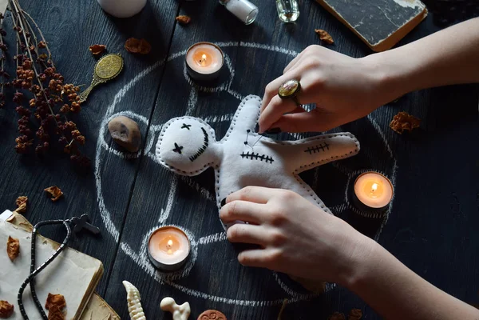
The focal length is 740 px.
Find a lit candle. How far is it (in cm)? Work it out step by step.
Pixel: (168, 248)
Opposite edges: (167, 270), (169, 226)
Apparent size = sqrt((169 - 167)^2 + (270 - 226)^2) = 44 px
Real size ≈ 4.0 cm
Distance = focal length * real size / apparent size = 740 * 4.0 / 44 = 67.3 cm
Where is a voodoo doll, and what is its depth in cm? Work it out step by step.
Pixel: (248, 153)
Opposite edges: (157, 145), (354, 154)
Apparent size = sqrt((354 - 157)^2 + (154 - 145)^2) = 197 px
Real size ≈ 18.3 cm
Distance = focal length * real size / apparent size = 740 * 18.3 / 197 = 68.7 cm
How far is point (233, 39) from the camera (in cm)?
76.7
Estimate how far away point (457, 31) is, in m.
0.70
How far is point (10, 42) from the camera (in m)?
0.75
